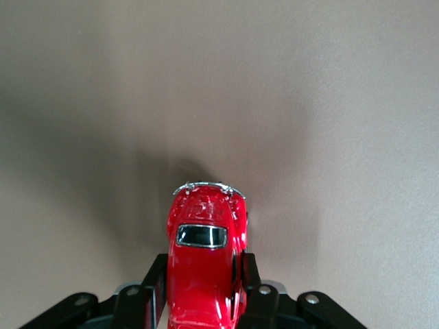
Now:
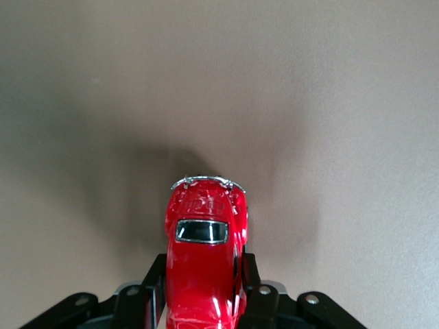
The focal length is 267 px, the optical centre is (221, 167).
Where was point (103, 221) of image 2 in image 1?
[148, 113]
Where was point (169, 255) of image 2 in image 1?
moved
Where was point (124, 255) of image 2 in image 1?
[170, 151]
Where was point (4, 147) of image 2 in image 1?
[42, 37]
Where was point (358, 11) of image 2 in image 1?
out of view
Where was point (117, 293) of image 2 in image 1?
on the gripper
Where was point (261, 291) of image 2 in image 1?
on the gripper
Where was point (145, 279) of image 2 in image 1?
on the gripper
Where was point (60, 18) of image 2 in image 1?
out of view
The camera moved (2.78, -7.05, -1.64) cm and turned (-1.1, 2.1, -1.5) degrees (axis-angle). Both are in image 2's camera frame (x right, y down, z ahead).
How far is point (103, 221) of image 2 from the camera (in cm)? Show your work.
Same point in image 1: (148, 113)
Lens distortion: small
Corrected for the turn = (148, 113) rotated by (1.1, -2.1, 1.5) degrees = (139, 105)
Parallax in y = 105 - 221 = -116 px
Pixels from centre = 105 - 167 = -62 px
Depth = (focal length * move down - pixels from centre * move ahead) / parallax = (267 * (-7.05) - (-62) * (-1.64)) / (-116) = (-1882.35 - 101.68) / (-116) = -1984.03 / (-116) = 17.1 cm
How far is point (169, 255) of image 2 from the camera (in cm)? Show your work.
Same point in image 1: it moved, so can't triangulate
Estimated depth: about 12.9 cm
